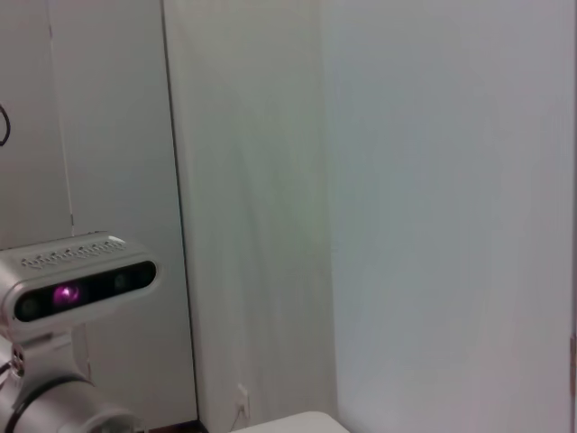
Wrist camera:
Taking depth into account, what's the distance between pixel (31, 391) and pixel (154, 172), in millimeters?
Best guess: 1868 mm.
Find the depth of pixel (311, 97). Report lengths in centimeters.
Somewhere near 114.2 cm.
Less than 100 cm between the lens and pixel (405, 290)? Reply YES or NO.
YES
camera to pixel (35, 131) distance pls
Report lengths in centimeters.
Around 195.3 cm.
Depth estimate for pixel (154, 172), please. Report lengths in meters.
Pixel (154, 172) sits about 2.094 m away.
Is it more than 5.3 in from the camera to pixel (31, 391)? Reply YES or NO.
YES
